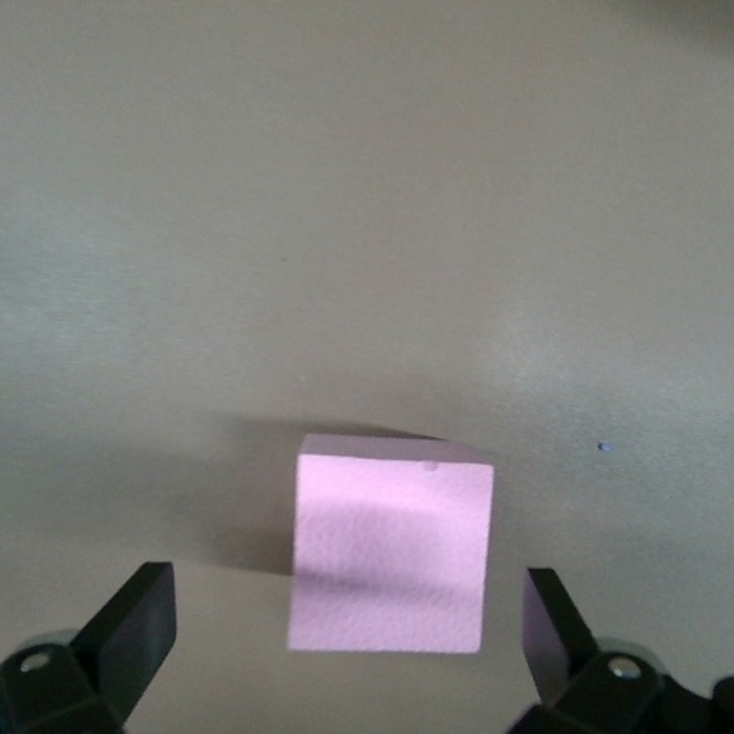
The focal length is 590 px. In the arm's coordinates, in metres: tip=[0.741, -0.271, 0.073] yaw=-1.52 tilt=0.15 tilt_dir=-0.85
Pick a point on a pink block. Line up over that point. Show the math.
Pink block: at (393, 511)
Spot straight below the gripper: (348, 584)
Offset right in the picture ~ 0.014 m
Offset up in the picture ~ 0.020 m
Picture right, in the arm's axes = (cos(yaw), sin(yaw)) = (cos(-1.52), sin(-1.52)) = (0.051, -0.999)
Picture up, in the arm's axes = (-sin(yaw), cos(yaw)) = (0.999, 0.051)
Move = offset right * picture right + offset up * picture up = 0.014 * (0.051, -0.999) + 0.020 * (0.999, 0.051) = (0.021, -0.013) m
Goal = tip + move = (0.741, -0.271) + (0.021, -0.013) = (0.762, -0.284) m
Length of the move = sqrt(0.021**2 + (-0.013)**2) = 0.025 m
Lined up already (within 0.02 m)? 0.025 >= 0.02, so no
